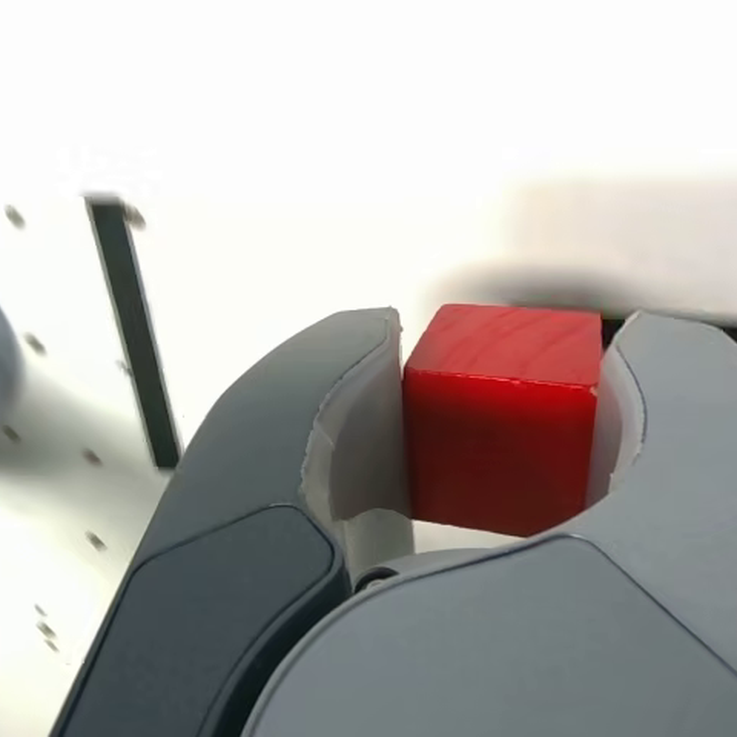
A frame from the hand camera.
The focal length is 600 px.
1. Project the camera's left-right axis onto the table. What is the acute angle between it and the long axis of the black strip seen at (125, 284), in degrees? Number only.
86
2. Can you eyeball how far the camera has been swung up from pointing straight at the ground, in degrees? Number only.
30
